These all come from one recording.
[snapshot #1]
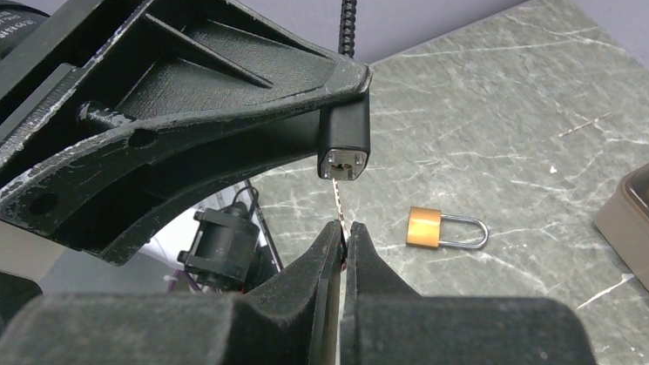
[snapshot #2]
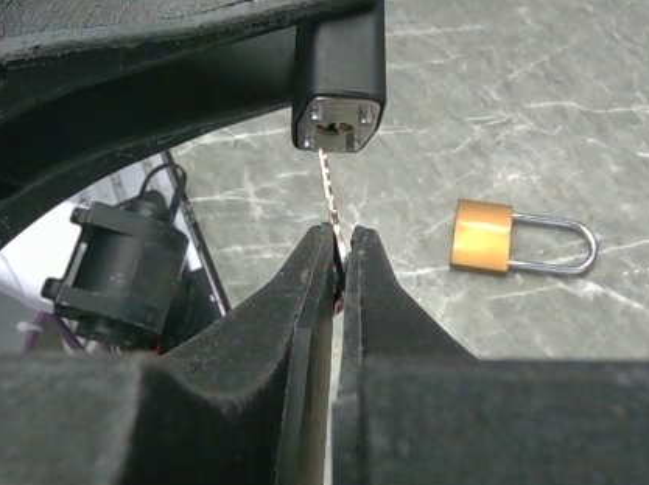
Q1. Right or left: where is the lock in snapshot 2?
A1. Right

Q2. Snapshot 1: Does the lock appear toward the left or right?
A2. Right

